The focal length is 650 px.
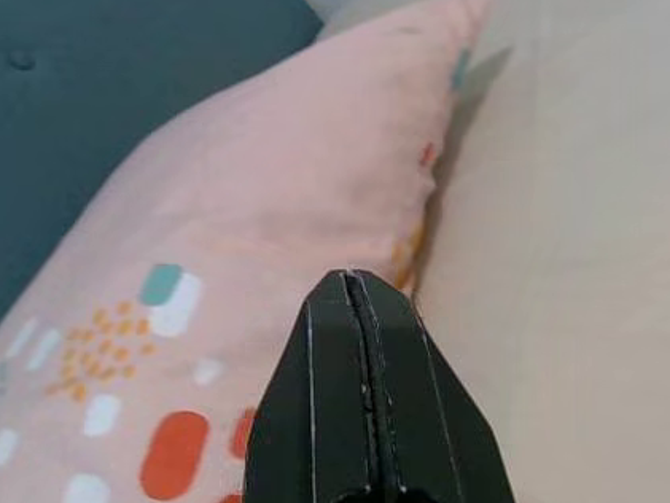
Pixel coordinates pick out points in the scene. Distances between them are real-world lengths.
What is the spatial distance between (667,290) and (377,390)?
258 millimetres

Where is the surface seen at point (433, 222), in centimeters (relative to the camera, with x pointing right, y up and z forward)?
(6.6, 2.0, 44.0)

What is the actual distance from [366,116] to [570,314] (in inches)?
6.10

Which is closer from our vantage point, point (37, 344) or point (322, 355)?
point (322, 355)

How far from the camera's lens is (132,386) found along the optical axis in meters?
0.30

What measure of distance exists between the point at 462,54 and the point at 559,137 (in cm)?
8.4

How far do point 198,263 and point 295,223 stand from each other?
5.4 centimetres

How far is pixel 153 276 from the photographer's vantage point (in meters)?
0.34

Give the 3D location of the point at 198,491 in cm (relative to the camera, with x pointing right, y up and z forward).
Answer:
(-5.3, -9.2, 25.4)

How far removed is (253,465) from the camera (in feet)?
0.23

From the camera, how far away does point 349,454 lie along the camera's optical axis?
71mm

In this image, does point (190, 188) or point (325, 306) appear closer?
point (325, 306)

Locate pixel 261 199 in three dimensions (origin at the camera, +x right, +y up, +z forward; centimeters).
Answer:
(-4.0, 2.8, 34.7)

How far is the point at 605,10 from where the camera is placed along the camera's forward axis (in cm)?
45.3

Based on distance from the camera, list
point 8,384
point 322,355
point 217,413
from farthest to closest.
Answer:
point 8,384 → point 217,413 → point 322,355

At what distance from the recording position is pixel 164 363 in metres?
0.30

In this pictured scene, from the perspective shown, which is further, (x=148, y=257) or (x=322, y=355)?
(x=148, y=257)

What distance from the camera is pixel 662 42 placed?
0.39 metres

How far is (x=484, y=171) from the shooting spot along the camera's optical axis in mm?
436

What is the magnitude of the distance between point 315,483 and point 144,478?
225 millimetres

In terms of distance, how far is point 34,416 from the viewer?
332 mm

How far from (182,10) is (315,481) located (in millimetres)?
886

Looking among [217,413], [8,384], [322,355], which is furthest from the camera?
[8,384]
